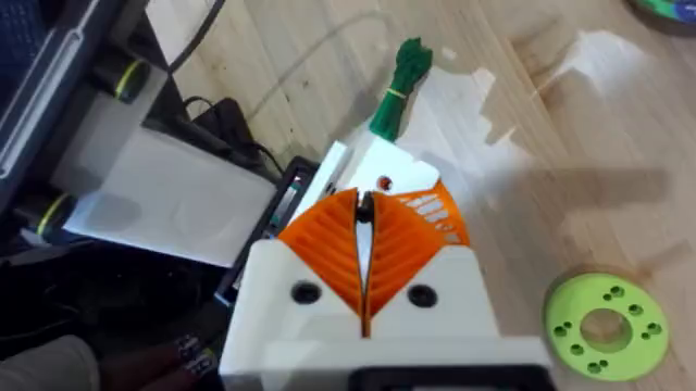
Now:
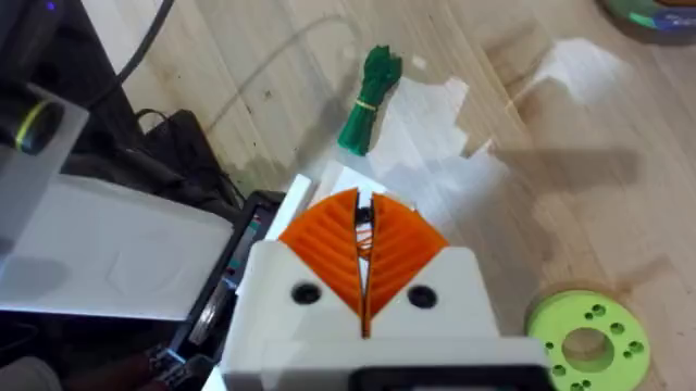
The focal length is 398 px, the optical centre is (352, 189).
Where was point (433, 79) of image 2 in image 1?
[461, 70]
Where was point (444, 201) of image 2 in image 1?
[468, 185]
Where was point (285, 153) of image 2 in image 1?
[319, 139]
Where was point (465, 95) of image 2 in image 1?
[492, 84]
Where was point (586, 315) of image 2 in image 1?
[605, 296]
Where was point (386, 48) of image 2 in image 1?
[417, 41]
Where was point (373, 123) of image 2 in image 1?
[403, 110]
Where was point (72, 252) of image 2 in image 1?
[146, 193]
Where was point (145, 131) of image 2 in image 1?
[192, 118]
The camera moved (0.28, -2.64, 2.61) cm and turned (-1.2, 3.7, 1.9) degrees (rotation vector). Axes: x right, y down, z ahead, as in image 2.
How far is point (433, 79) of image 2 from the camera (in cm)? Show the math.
In image 1: (461, 70)
Lens distortion: small
Corrected for the turn = (461, 70) rotated by (1.2, -3.7, -1.9) degrees = (430, 60)
Parallax in y = 60 − 79 = -19 px
Pixels from centre = 60 − 189 = -129 px
Depth = (focal length × move down − pixels from centre × move ahead) ÷ parallax = (398 × (-2.64) − (-129) × 2.61) ÷ (-19) = (-1050.72 − (-336.69)) ÷ (-19) = -714.03 ÷ (-19) = 37.6 cm
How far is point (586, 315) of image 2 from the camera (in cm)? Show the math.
In image 1: (605, 296)
Lens distortion: small
Corrected for the turn = (605, 296) rotated by (1.2, -3.7, -1.9) degrees = (572, 276)
Parallax in y = 276 − 315 = -39 px
Pixels from centre = 276 − 189 = 87 px
Depth = (focal length × move down − pixels from centre × move ahead) ÷ parallax = (398 × (-2.64) − 87 × 2.61) ÷ (-39) = (-1050.72 − 227.07) ÷ (-39) = -1277.79 ÷ (-39) = 32.8 cm
